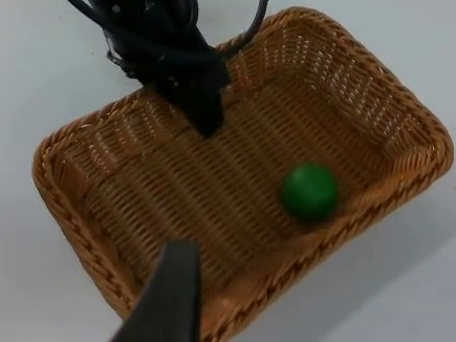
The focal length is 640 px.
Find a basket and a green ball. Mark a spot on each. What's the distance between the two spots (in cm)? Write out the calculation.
Basket: at (127, 177), depth ≈ 52.5 cm
Green ball: at (309, 192), depth ≈ 49.2 cm
Gap across the image ≈ 14.3 cm
Depth gap = 52.5 - 49.2 = 3.3 cm
Straight-line distance = √(gap across the image² + depth gap²) = √(14.3² + 3.3²) = 14.7 cm
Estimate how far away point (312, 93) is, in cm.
59.2
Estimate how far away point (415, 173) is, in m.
0.497
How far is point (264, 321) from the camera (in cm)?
48.0
